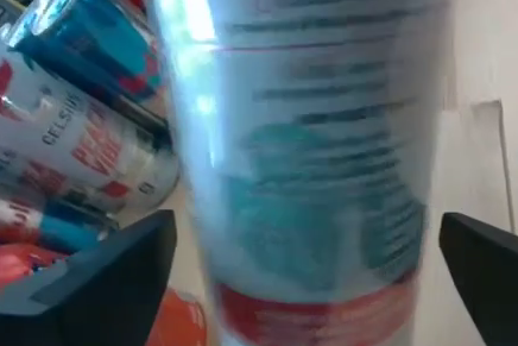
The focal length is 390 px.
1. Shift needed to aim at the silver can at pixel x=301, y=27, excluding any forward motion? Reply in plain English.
Getting the TCP in line with the silver can at pixel x=301, y=27 takes 0.6 centimeters left and 5.4 centimeters up.
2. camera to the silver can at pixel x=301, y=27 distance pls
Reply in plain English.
From the viewpoint of this photo, the silver can at pixel x=301, y=27 is 5.1 centimeters away.
